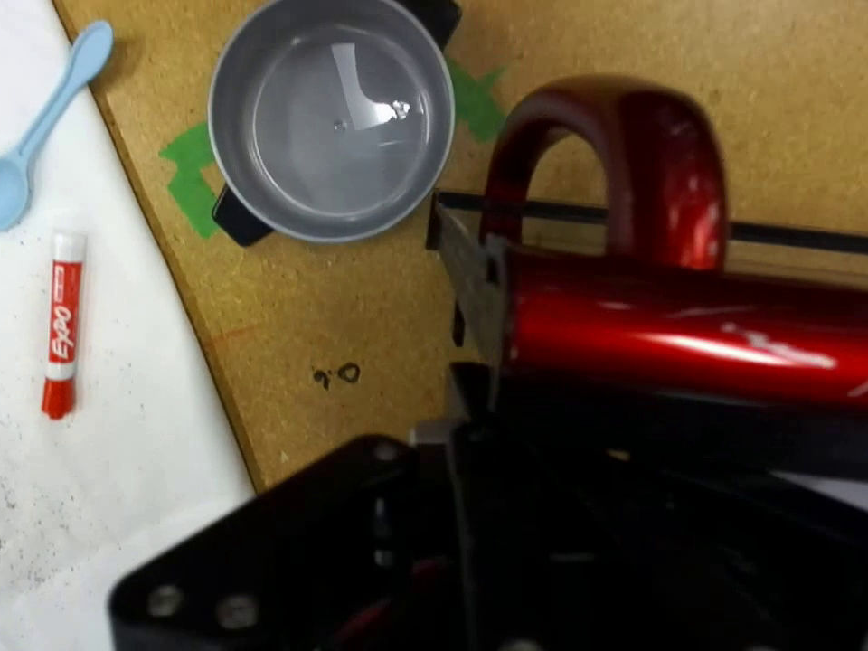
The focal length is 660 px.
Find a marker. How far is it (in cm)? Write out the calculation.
Position in the image: (67, 240)
Edge pixels: (57, 419), (70, 232)
Apparent span = sqrt((70 - 57)^2 + (419 - 232)^2) = 187 px
True span: about 12.0 cm
Distance from the camera = focal length * true span / apparent span = 660 * 12.0 / 187 = 42.4 cm
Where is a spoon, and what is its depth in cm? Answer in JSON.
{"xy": [3, 188], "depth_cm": 40.1}
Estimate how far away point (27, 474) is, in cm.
44.6
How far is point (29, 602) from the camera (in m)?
0.47
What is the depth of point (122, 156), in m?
0.40
